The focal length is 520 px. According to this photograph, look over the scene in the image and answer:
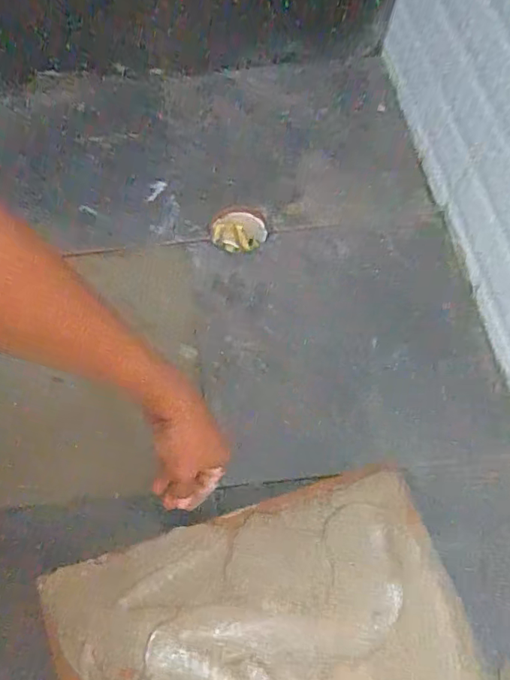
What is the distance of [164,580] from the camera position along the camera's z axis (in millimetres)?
479

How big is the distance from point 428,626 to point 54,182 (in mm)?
650

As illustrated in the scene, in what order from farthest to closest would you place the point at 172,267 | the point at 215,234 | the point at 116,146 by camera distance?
the point at 215,234 > the point at 172,267 > the point at 116,146

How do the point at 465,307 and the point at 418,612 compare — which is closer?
the point at 418,612

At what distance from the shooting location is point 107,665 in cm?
45.8

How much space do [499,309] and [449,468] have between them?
0.217m

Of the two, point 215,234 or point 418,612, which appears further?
point 215,234

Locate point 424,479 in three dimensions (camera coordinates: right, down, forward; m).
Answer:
(0.223, 0.189, 0.718)

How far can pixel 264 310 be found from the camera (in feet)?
2.413

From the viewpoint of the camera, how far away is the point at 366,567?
0.503 m

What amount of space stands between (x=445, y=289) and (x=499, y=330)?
0.093 m

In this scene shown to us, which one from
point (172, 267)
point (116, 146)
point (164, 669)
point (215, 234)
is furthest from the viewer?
point (215, 234)

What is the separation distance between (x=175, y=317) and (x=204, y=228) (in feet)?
0.578

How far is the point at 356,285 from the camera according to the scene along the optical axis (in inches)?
33.78

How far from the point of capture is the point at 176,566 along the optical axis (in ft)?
1.594

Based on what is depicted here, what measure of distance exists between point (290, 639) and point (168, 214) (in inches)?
23.44

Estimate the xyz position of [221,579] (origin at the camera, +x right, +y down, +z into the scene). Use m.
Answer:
(-0.033, 0.235, 0.485)

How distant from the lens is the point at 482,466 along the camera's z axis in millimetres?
689

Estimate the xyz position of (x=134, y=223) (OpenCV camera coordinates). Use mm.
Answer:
(-182, -168, 794)

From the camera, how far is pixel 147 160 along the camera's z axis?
726mm

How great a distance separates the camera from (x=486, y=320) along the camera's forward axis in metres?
0.758

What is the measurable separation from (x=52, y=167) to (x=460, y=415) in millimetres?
596

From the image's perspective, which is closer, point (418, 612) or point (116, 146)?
point (418, 612)
